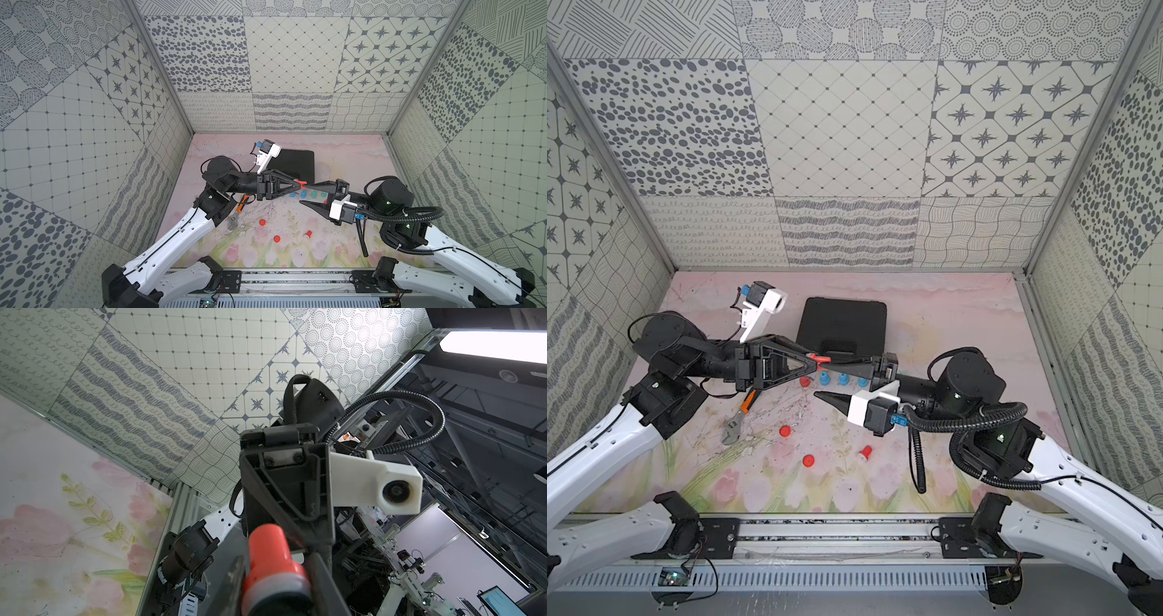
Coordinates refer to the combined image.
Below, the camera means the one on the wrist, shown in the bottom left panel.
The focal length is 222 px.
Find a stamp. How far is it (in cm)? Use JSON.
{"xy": [272, 571], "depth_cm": 8.0}
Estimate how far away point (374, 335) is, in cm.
68.3
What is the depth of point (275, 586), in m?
0.076
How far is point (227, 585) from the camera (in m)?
0.076
